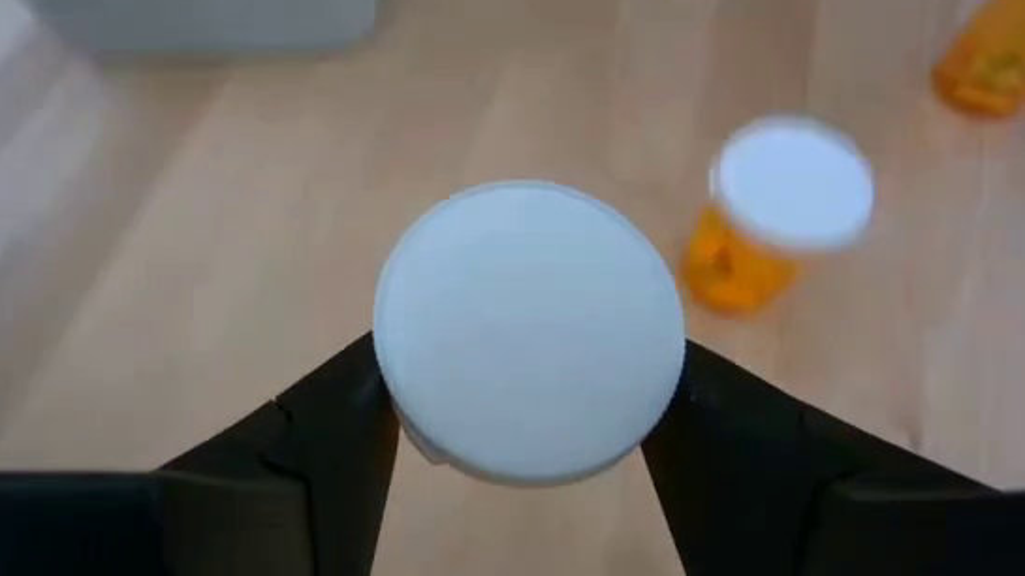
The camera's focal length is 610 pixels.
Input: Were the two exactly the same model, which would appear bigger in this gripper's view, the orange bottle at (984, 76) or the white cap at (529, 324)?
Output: the white cap
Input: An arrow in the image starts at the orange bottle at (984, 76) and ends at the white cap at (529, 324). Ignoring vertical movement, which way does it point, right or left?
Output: left
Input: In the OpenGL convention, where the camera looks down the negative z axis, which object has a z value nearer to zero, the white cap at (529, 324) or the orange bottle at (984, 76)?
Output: the white cap
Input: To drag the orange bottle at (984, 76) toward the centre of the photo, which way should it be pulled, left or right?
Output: left
